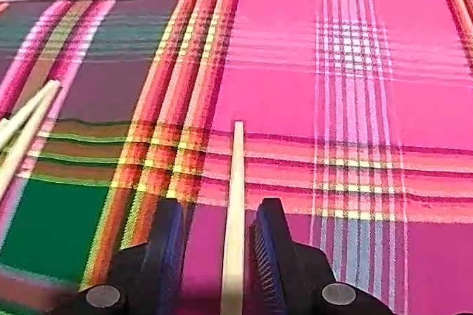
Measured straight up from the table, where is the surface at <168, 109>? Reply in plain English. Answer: Its height is 0 millimeters.
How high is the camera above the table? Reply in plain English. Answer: It's 130 millimeters up.
